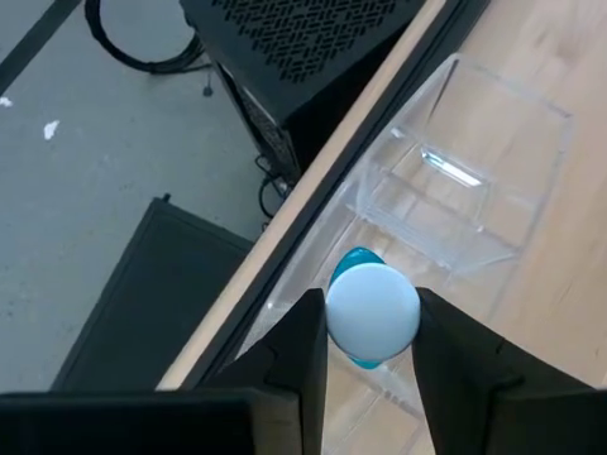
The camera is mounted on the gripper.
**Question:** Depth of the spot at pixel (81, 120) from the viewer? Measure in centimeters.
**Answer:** 120.6 centimeters

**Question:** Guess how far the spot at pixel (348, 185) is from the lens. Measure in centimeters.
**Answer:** 21.5 centimeters

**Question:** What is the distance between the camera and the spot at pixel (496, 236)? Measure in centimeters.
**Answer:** 21.6 centimeters

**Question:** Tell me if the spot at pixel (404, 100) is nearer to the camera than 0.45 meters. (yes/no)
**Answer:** yes

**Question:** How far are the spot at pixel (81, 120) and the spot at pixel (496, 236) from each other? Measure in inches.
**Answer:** 50.1 inches

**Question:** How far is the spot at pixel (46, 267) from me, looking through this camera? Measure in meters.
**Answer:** 1.138 meters

